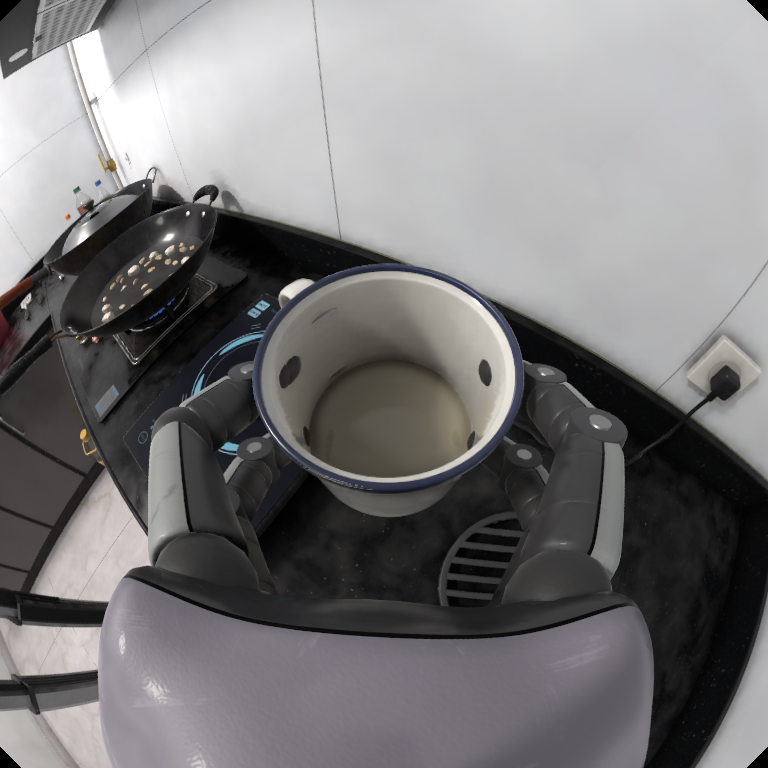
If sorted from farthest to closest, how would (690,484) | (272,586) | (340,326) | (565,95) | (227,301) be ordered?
(227,301) → (690,484) → (565,95) → (340,326) → (272,586)

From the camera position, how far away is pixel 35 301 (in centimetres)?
75.1

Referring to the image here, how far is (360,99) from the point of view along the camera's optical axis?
11.56 inches

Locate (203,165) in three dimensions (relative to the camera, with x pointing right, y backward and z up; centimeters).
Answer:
(-44.2, -56.2, 53.5)

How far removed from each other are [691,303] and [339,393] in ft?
1.302

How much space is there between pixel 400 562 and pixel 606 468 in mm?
350

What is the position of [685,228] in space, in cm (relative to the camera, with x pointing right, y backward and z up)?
(30.7, -19.1, 15.8)

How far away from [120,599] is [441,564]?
38.3 cm

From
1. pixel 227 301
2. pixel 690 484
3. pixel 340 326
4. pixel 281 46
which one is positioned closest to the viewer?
pixel 340 326

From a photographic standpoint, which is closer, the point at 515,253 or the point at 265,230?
the point at 515,253

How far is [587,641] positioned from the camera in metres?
0.022

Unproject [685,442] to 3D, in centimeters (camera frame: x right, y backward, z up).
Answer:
(47.5, -33.6, -9.2)

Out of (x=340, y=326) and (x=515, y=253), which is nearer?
(x=340, y=326)

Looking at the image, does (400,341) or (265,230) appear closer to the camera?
(400,341)

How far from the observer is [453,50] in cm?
19.3

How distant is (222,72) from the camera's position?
0.319 m

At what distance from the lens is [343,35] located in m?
0.218

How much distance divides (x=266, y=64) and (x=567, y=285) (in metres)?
0.555

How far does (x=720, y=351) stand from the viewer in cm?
22.4

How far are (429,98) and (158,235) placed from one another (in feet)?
2.357

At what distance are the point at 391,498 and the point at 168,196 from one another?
1.212 m

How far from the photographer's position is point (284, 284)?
2.004 ft

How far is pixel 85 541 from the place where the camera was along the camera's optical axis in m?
0.968
